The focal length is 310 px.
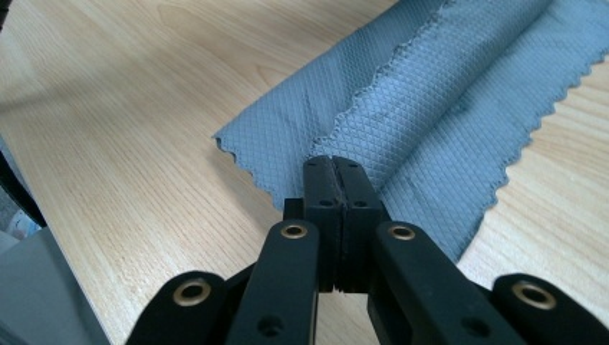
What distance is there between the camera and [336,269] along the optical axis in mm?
82

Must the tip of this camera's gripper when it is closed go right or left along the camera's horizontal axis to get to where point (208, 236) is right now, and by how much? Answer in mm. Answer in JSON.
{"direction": "left", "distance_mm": 50}

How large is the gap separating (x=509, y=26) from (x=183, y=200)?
0.20 m

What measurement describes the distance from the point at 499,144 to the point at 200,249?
0.14m

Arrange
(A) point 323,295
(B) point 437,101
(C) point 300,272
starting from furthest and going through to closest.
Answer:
(B) point 437,101 > (A) point 323,295 > (C) point 300,272

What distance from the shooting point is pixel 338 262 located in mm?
81

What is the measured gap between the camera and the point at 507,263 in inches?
4.66

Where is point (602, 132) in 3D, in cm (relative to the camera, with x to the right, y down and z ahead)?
(14.2, -1.9, 14.7)

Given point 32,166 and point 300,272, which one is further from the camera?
point 32,166

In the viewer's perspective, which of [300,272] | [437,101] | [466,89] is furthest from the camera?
[466,89]

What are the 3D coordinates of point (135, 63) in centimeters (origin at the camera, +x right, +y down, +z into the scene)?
(-11.6, -7.4, 21.3)

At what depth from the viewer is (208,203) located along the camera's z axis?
0.479 ft

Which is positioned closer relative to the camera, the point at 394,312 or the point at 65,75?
the point at 394,312

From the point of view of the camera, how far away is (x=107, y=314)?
122 millimetres

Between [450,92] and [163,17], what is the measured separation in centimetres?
22.1

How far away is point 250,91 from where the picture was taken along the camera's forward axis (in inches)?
7.35

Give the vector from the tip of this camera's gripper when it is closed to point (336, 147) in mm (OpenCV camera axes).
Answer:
(4, -16, 12)

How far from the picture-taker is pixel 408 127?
0.13m

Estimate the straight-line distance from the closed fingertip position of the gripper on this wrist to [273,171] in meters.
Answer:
0.03

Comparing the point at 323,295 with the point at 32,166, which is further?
the point at 32,166

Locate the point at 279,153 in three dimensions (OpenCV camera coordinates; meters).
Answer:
(-0.011, -0.009, 0.139)

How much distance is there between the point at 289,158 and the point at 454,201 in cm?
6.9

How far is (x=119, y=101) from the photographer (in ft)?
0.63

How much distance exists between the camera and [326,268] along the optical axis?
3.16 inches

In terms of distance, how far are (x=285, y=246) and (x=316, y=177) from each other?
0.03 m

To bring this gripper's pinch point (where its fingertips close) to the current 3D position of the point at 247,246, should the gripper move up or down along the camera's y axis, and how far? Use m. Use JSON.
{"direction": "down", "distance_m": 0.025}

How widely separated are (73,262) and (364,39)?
0.19 m
